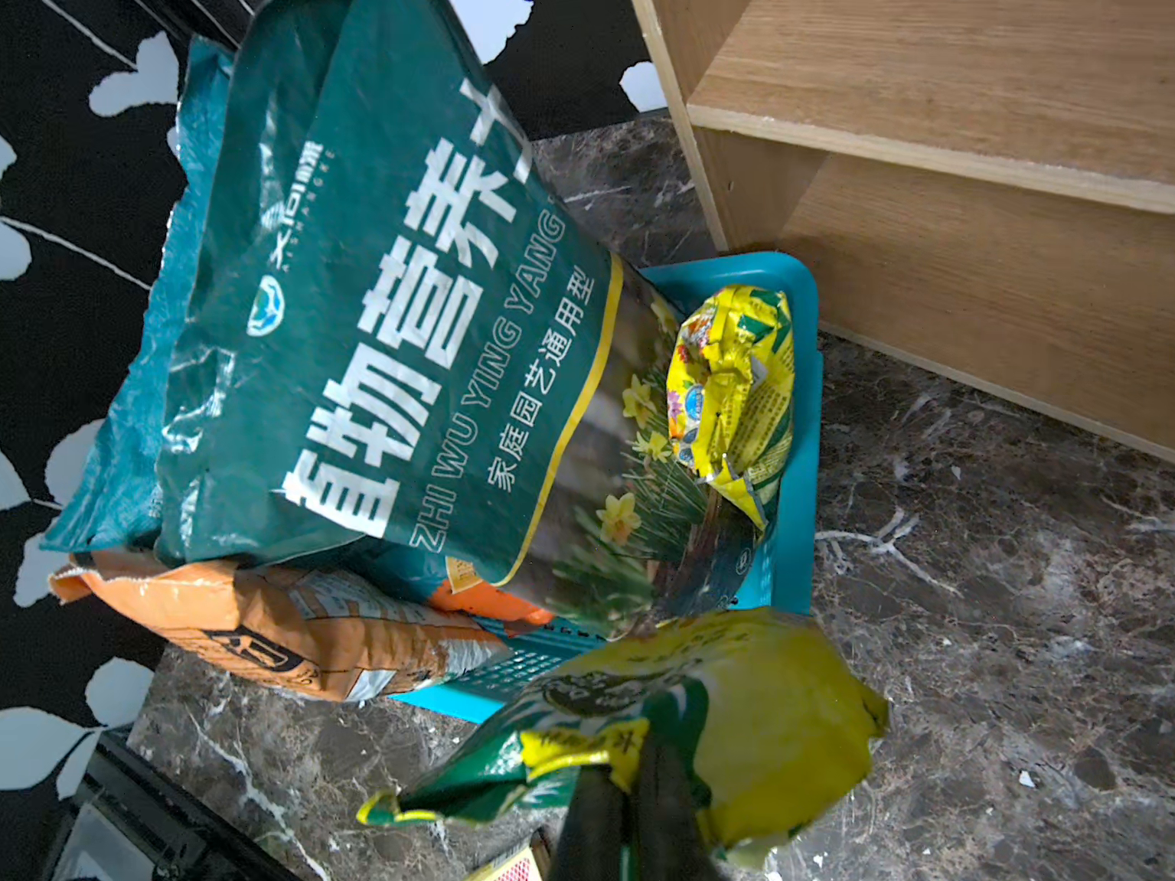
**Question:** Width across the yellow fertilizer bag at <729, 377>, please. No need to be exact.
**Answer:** 5 cm

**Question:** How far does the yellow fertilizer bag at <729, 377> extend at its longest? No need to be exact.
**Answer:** 9 cm

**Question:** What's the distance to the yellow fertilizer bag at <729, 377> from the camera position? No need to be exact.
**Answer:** 21 cm

